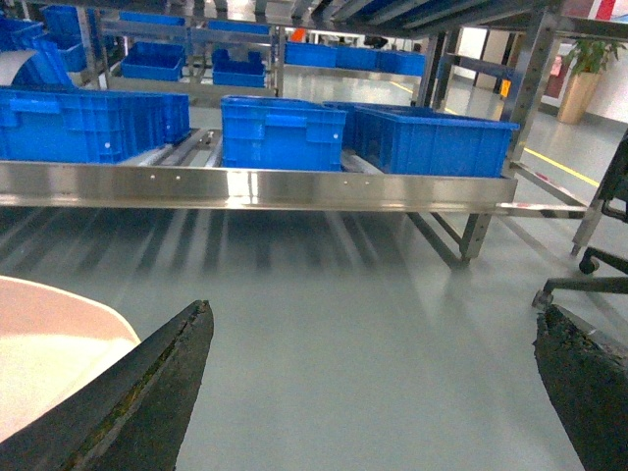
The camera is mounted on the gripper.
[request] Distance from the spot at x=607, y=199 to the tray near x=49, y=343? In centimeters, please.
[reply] 136.0 cm
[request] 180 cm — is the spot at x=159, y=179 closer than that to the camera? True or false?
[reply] true
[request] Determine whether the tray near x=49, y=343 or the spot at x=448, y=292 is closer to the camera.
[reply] the tray near x=49, y=343
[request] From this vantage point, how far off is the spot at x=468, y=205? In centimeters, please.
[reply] 112.3 cm
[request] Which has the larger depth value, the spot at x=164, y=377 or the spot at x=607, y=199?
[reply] the spot at x=607, y=199
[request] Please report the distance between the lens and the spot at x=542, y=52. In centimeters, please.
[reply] 109.4 cm
